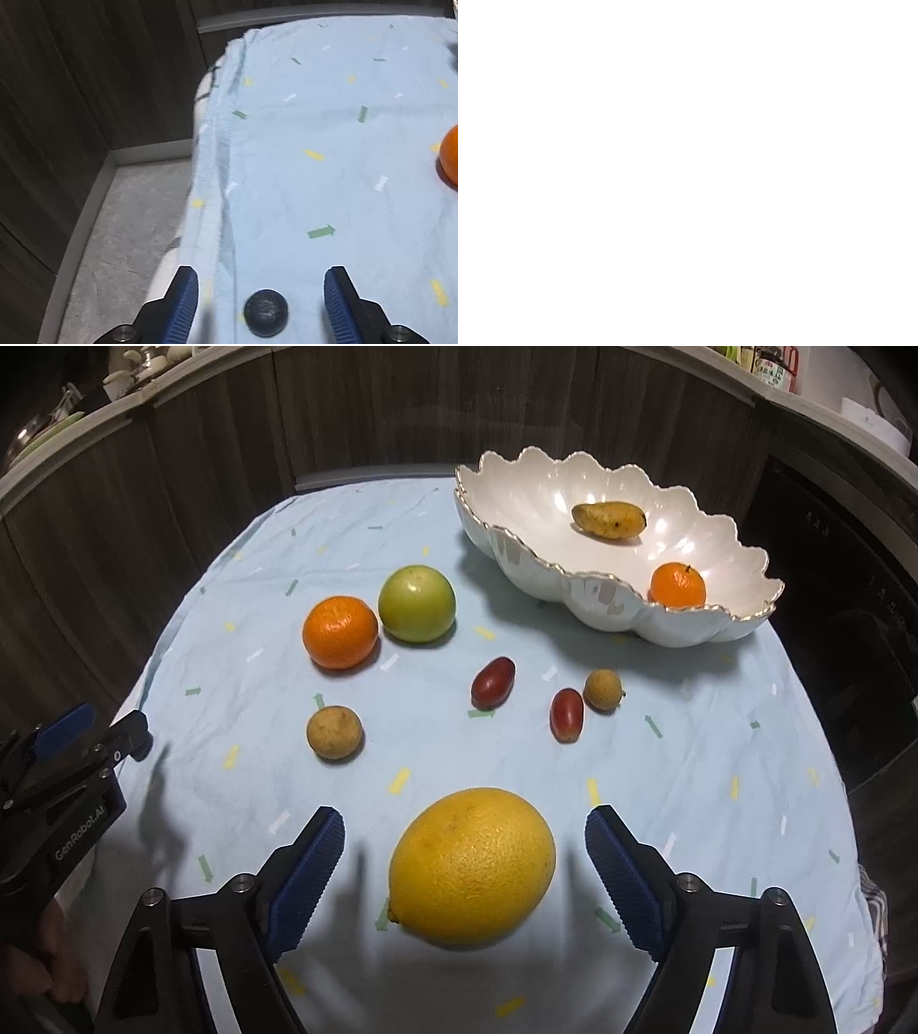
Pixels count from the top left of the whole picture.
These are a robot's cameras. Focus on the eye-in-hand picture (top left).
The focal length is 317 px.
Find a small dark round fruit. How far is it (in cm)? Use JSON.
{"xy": [266, 313], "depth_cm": 13.4}
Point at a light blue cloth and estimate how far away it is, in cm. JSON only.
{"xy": [368, 162], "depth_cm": 19.8}
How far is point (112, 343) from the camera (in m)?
0.068
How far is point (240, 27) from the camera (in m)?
0.638
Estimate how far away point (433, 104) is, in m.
0.234
